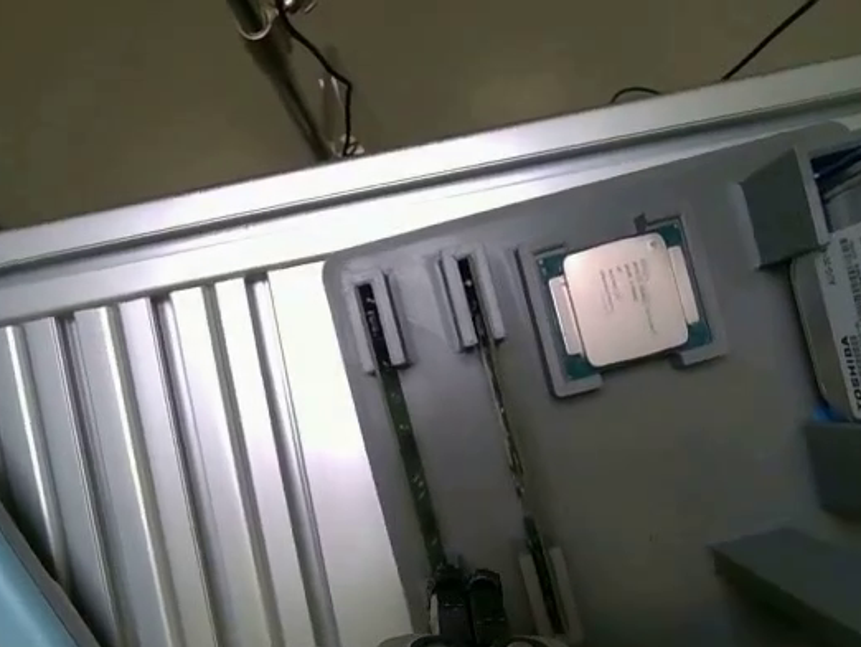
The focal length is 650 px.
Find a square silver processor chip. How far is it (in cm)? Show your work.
Position in the image: (621, 301)
Edge pixels: (607, 245), (639, 356)
Apparent size = √((639 - 607)² + (356 - 245)²) = 116 px
Physical size ≈ 4.1 cm
Distance = focal length · physical size / apparent size = 650 · 4.1 / 116 = 23.0 cm
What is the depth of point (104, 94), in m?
1.104
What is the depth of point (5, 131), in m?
1.109
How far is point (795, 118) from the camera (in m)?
0.250
